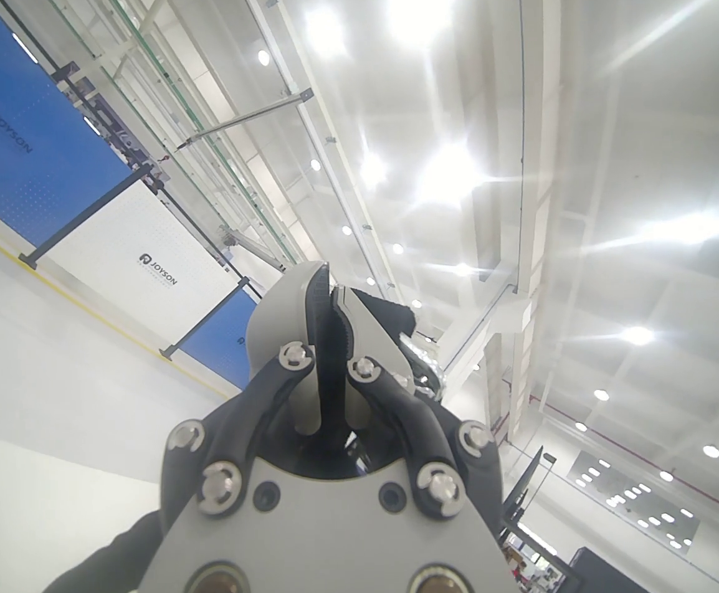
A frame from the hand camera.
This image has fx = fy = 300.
- How much distance lies between the spot at (466, 454) and the spot at (473, 283), point to point, in m?
- About 5.74 m.
- Of the spot at (541, 426) and the spot at (170, 340), which is a longer way from the camera?
- The spot at (541, 426).
- From where the camera is, is the spot at (466, 454) the more distant one compared to the spot at (70, 397)?
- No.
- What's the range from the camera to the spot at (574, 527), in m?
- About 5.87 m.
- What depth would a depth sensor at the camera report for the spot at (180, 488), in m?
- About 0.06 m.
